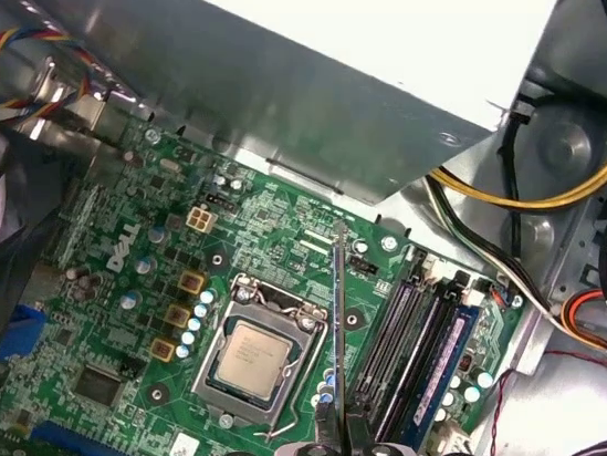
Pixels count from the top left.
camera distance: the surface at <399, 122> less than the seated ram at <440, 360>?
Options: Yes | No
Yes
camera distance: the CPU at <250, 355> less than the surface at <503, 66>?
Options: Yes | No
No
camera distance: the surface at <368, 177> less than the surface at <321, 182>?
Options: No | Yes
Yes
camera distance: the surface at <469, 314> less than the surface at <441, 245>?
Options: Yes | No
Yes
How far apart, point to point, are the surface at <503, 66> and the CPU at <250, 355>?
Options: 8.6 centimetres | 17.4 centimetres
17.4 centimetres
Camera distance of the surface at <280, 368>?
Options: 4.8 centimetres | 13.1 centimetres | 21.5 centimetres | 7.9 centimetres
21.5 centimetres
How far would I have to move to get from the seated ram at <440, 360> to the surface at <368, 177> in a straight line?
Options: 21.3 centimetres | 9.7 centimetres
9.7 centimetres
